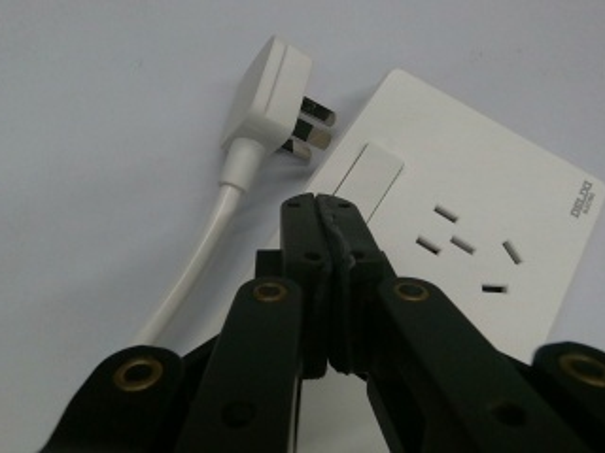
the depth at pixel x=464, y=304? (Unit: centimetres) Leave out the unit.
12.4
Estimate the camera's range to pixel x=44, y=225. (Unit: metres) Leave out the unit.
0.146
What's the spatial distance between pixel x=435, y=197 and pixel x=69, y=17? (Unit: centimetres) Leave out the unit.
17.3
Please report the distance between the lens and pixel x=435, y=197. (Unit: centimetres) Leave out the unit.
13.5
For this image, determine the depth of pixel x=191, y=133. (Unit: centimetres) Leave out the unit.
16.3
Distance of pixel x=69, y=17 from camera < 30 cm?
Yes.
